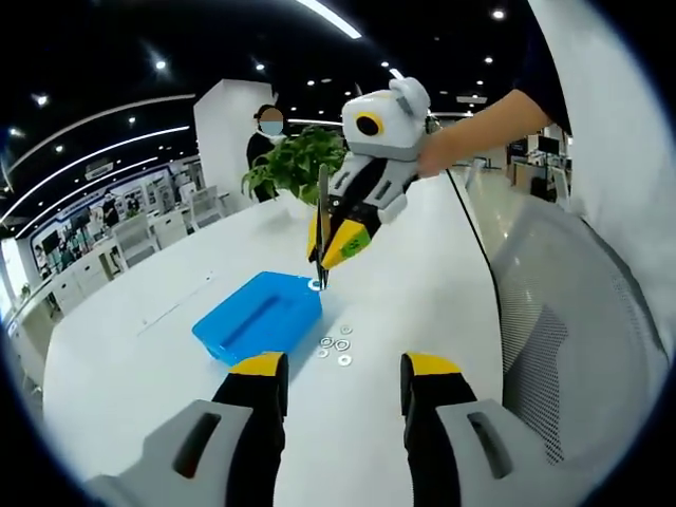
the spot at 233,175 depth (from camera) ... 108 inches.
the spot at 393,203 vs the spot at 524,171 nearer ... The spot at 393,203.
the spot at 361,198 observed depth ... 9 inches.
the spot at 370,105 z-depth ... 6 inches.
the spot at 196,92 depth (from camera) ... 93 inches.
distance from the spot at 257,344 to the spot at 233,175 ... 122 inches.
